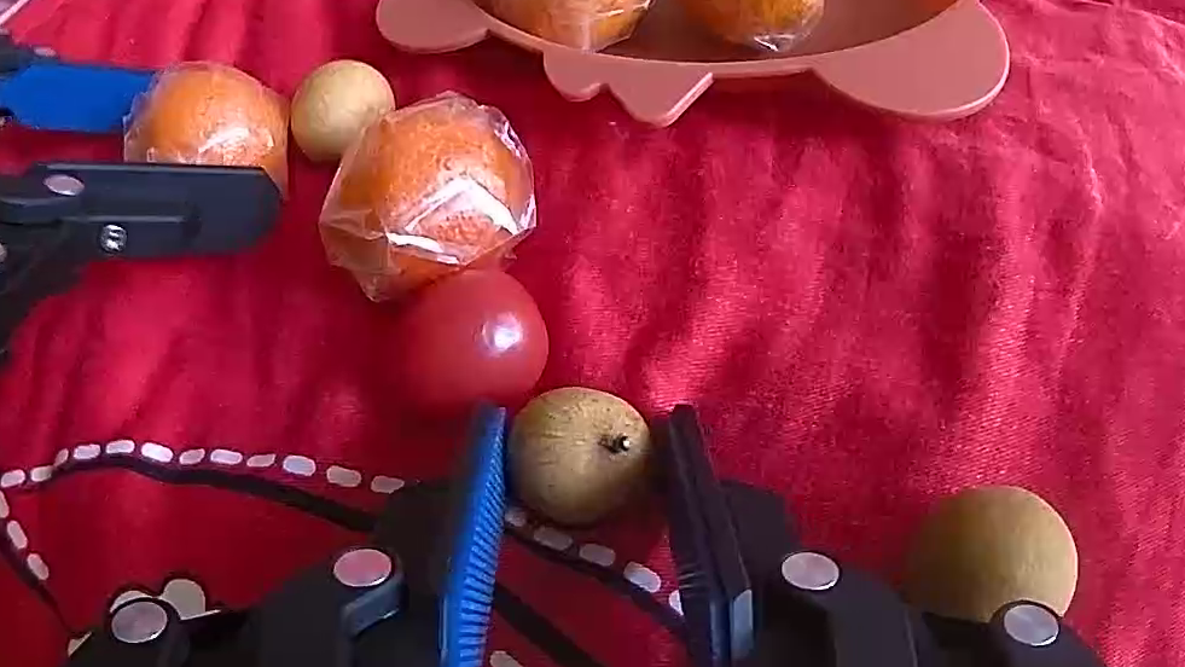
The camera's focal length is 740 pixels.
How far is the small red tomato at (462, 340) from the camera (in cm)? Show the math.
True size ≈ 2.7 cm
Edges: (399, 347), (548, 332)
Apparent size = √((548 − 399)² + (347 − 332)²) = 150 px
Distance = focal length × true size / apparent size = 740 × 2.7 / 150 = 13.3 cm
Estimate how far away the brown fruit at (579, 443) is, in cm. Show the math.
True size ≈ 2.2 cm
Edges: (579, 388), (579, 525)
Apparent size = 525 − 388 = 137 px
Distance = focal length × true size / apparent size = 740 × 2.2 / 137 = 11.9 cm
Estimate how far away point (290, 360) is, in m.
0.14
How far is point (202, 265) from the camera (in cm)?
16.0
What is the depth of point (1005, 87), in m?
0.15
